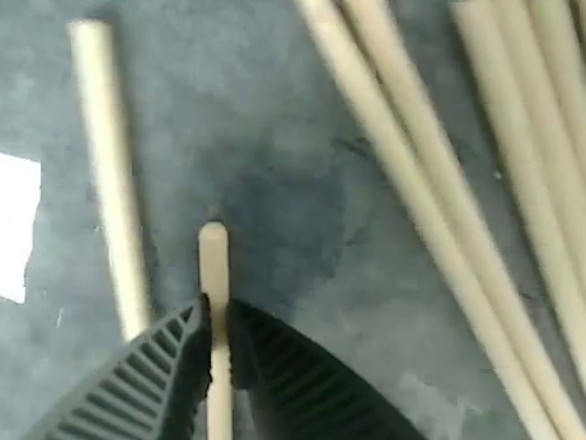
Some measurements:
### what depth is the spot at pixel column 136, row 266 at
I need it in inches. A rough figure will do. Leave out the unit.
5

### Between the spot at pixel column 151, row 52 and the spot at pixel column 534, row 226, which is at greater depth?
spot at pixel column 534, row 226

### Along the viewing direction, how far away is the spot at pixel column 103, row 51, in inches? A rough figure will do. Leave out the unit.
4

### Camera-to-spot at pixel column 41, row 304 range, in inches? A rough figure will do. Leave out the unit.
5

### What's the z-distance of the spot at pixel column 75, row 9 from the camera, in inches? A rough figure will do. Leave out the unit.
4

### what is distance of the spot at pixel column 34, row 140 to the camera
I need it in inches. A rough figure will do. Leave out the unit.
4

